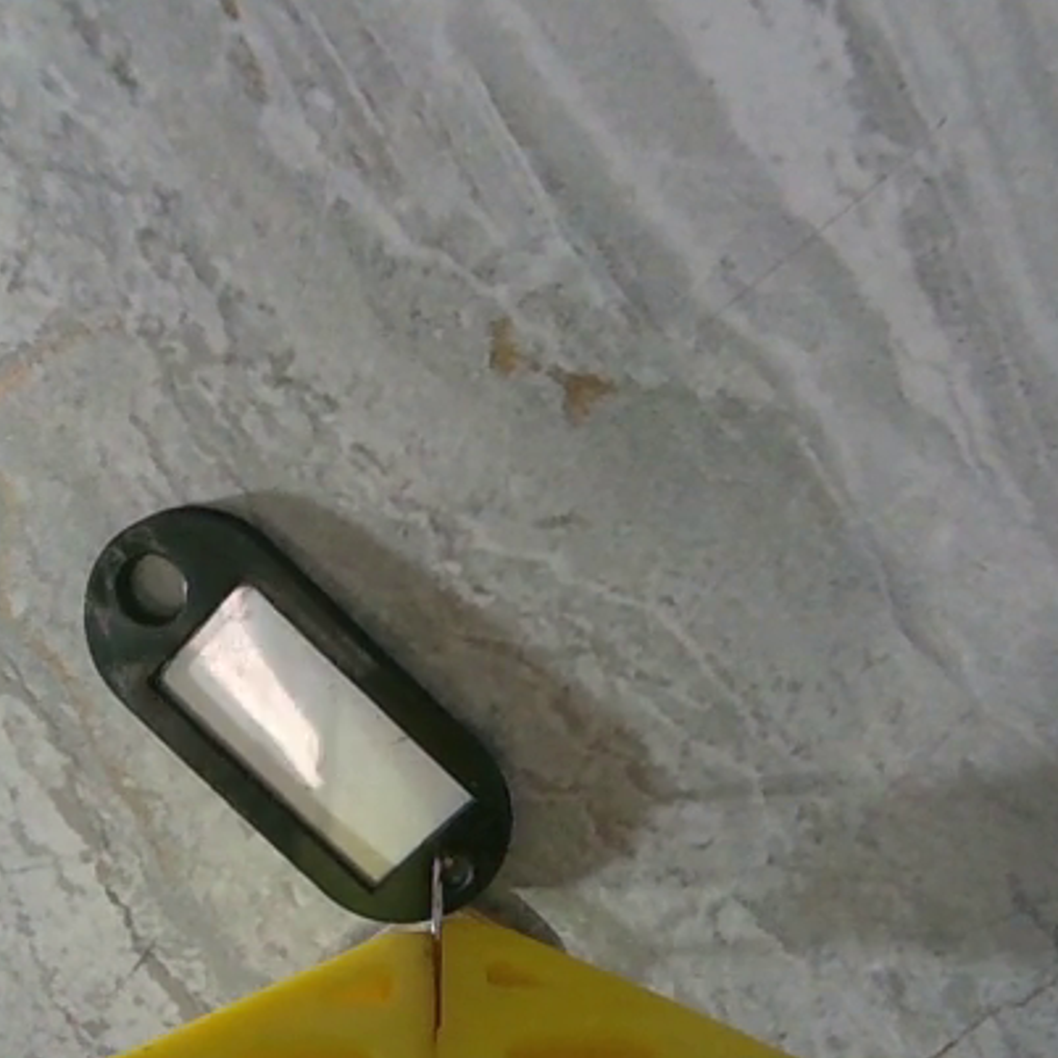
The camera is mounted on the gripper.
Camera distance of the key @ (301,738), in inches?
4.0 in.

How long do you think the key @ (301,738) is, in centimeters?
4.9 cm.

